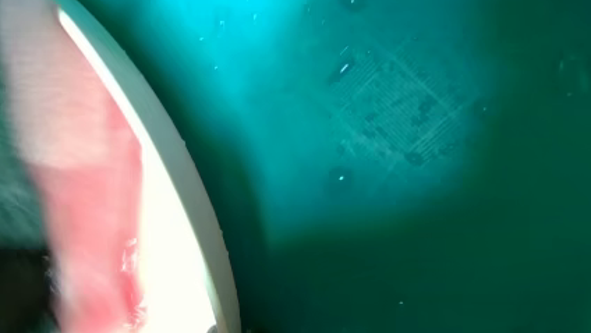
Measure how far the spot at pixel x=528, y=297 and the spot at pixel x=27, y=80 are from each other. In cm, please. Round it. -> 11 centimeters
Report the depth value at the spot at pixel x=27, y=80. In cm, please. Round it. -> 10 centimeters
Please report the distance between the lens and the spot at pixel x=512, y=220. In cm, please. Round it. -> 8 centimeters
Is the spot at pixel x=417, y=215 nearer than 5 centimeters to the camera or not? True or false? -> false
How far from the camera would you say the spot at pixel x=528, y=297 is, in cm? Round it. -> 8 centimeters
